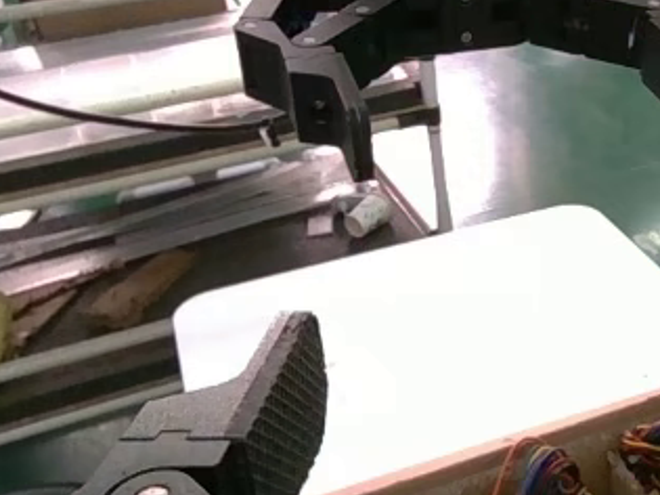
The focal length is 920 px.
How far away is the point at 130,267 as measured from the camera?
175.9cm

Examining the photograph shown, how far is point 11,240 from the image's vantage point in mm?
1893

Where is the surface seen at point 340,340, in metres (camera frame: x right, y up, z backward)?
(0.015, -0.099, -0.991)

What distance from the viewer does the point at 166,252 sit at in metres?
1.79

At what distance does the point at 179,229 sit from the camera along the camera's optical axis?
6.027ft

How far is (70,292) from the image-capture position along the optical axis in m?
1.72

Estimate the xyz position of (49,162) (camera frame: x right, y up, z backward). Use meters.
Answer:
(-0.351, 0.108, -1.314)

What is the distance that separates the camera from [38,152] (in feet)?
4.33

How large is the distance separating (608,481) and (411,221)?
4.207 ft

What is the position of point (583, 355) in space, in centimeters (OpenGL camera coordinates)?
(25.4, -10.9, -89.2)

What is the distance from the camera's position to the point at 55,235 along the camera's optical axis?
74.04 inches

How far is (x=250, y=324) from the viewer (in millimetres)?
1096

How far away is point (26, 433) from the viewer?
59.42 inches
